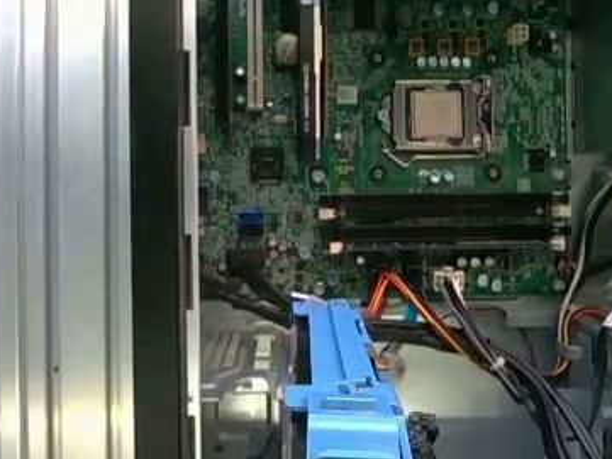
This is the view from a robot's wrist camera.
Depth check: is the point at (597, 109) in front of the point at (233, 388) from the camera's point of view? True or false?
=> false
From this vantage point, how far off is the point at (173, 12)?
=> It's 11 inches away.
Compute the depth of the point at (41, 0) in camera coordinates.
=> About 17 inches.
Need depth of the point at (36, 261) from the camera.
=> Approximately 17 inches.
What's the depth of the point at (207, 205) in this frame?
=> 17 inches, roughly.
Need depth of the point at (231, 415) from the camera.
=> The camera is 18 inches from the point at (231, 415).
